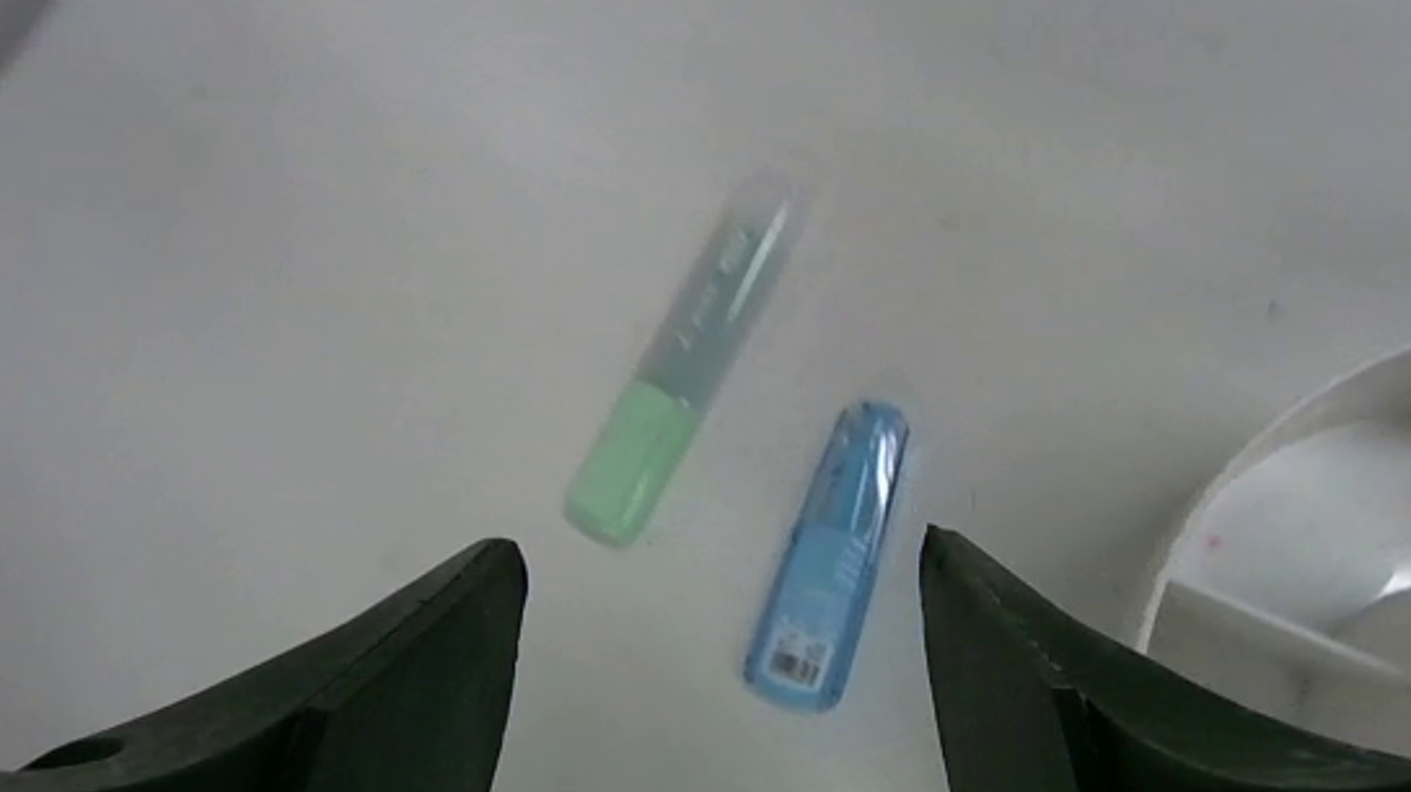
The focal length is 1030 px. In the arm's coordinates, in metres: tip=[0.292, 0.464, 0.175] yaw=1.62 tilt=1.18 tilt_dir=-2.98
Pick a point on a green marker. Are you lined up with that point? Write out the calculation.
Green marker: at (656, 418)
Where the gripper would land if lowered straight down: (872, 638)
Offset right in the picture: about -0.056 m
Offset up in the picture: about 0.061 m
Picture right, in the arm's axes = (cos(yaw), sin(yaw)) = (cos(1.62), sin(1.62)) = (-0.049, 0.999)
Picture up, in the arm's axes = (-sin(yaw), cos(yaw)) = (-0.999, -0.049)
Move = offset right * picture right + offset up * picture up = -0.056 * (-0.049, 0.999) + 0.061 * (-0.999, -0.049) = (-0.058, -0.059) m
New position = tip + move = (0.292, 0.464) + (-0.058, -0.059) = (0.234, 0.405) m
Length of the move = sqrt((-0.058)^2 + (-0.059)^2) = 0.083 m
Lined up (within 0.02 m)? 0.083 >= 0.02, so no
